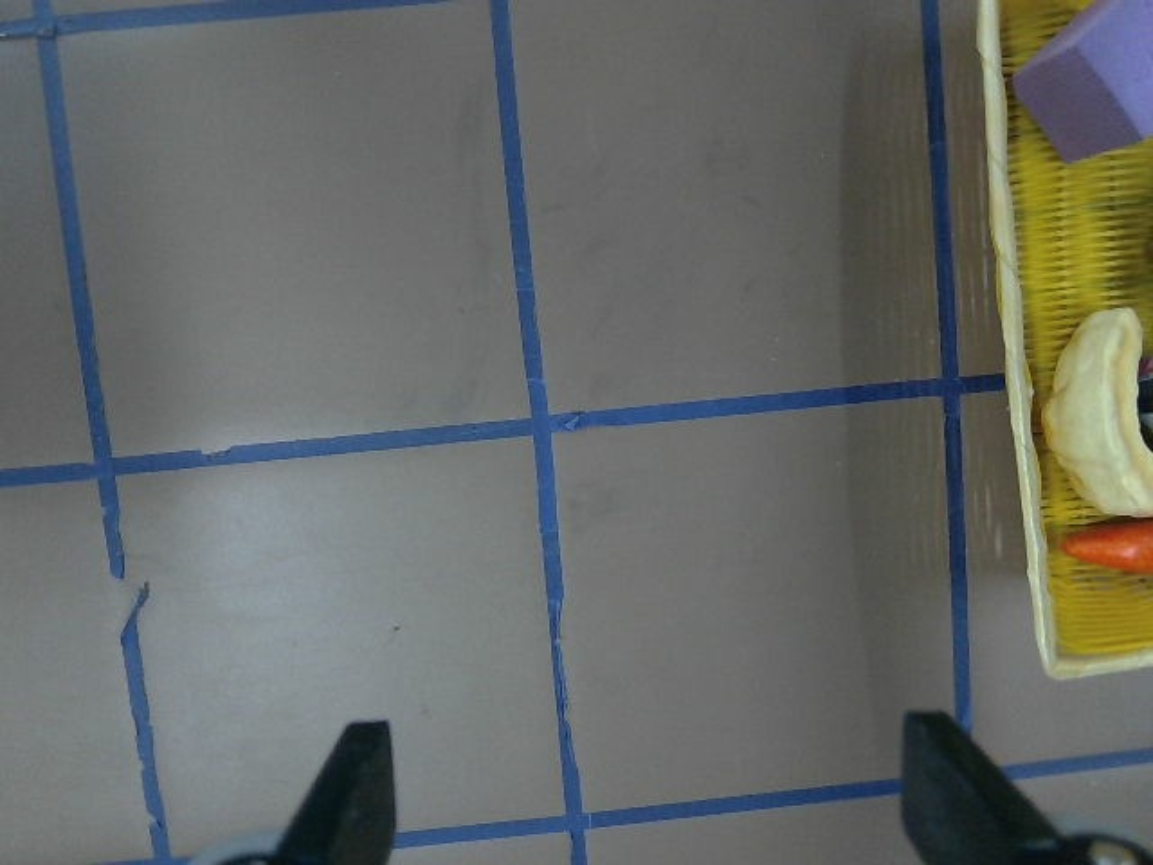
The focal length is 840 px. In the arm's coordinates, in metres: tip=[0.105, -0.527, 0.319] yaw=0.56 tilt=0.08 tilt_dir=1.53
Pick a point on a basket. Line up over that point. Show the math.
Basket: at (1071, 226)
Spot straight below the gripper: (580, 517)
Error right in the image ≈ 0.281 m
Error up in the image ≈ 0.159 m
Image right, in the arm's axes = (cos(yaw), sin(yaw)) = (cos(0.56), sin(0.56)) = (0.847, 0.531)
Image up, in the arm's axes = (-sin(yaw), cos(yaw)) = (-0.531, 0.847)
Move = error right × image right + error up × image up = 0.281 × (0.847, 0.531) + 0.159 × (-0.531, 0.847) = (0.154, 0.284) m
Target = tip + move = (0.105, -0.527) + (0.154, 0.284) = (0.259, -0.243) m
Distance to move = √(0.154² + 0.284²) = 0.323 m
Already lined up (within 0.02 m)? 0.323 ≥ 0.02, so no
